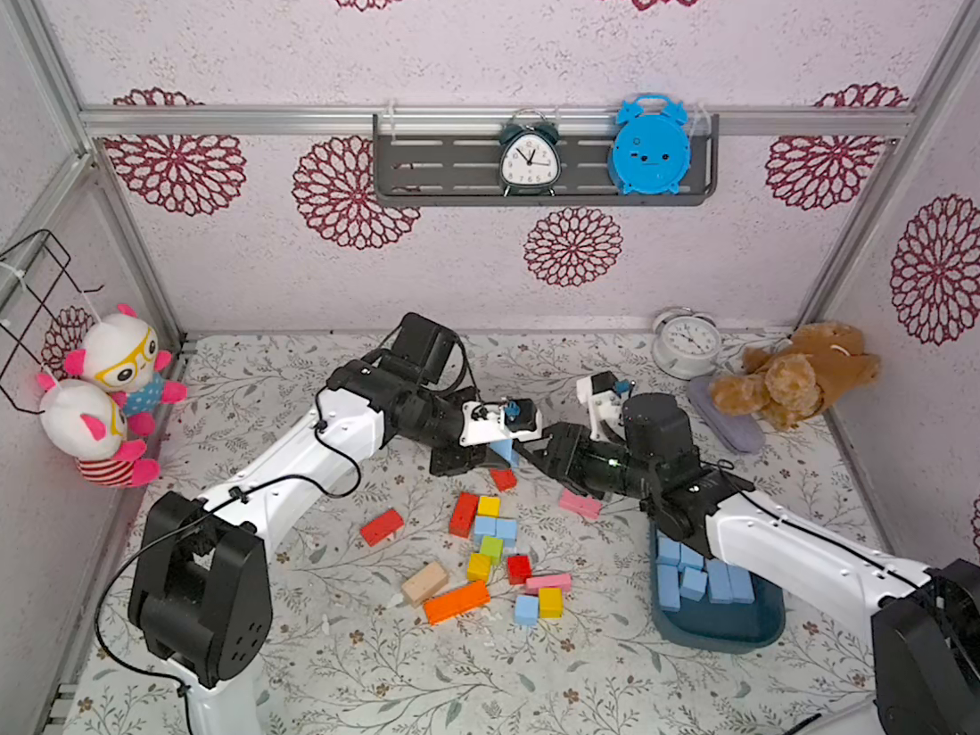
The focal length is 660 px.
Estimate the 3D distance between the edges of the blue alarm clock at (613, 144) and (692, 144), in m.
0.108
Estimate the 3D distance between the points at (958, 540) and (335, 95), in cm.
105.8
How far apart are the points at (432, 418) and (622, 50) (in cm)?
57.2
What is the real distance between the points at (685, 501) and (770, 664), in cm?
38.1
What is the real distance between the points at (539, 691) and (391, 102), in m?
0.814
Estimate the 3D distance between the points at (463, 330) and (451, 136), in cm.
39.0
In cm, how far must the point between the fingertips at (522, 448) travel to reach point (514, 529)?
16.4
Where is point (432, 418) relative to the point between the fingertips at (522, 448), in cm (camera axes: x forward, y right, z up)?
-11.8, -11.2, 4.1
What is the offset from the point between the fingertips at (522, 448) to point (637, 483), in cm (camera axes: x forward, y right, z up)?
-12.9, 11.1, -2.8
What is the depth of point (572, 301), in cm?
124.3
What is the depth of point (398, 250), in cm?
114.4
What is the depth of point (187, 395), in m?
1.152
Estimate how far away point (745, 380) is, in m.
1.054
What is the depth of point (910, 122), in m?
0.947
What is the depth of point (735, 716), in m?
0.819
